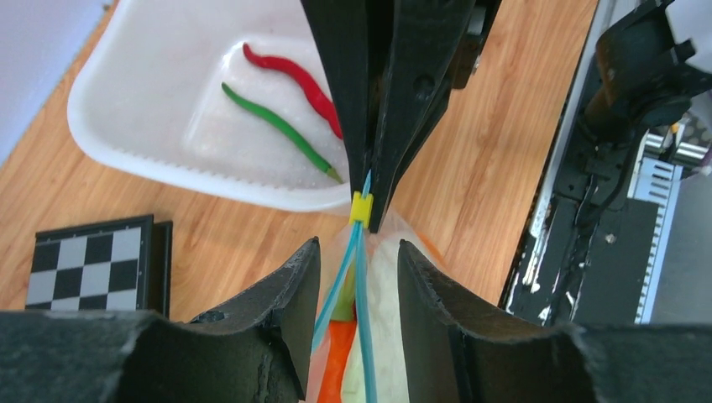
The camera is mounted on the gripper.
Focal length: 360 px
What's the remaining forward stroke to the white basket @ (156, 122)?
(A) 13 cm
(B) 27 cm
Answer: B
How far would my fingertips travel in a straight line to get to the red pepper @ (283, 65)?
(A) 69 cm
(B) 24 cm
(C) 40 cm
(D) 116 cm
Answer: C
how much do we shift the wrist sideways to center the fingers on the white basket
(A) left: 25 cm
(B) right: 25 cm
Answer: A
